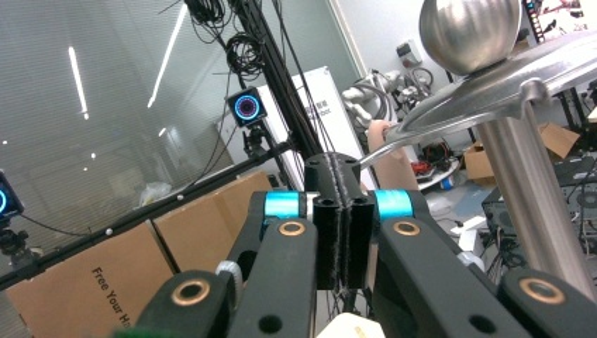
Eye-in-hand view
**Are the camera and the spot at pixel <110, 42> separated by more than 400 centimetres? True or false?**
False.

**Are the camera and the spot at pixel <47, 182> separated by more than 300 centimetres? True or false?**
False.

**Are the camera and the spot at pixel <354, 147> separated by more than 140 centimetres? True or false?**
True.

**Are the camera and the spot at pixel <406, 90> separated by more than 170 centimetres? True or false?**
True.

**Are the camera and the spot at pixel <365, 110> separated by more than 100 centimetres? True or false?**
True.

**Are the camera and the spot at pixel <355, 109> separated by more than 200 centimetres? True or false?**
True.

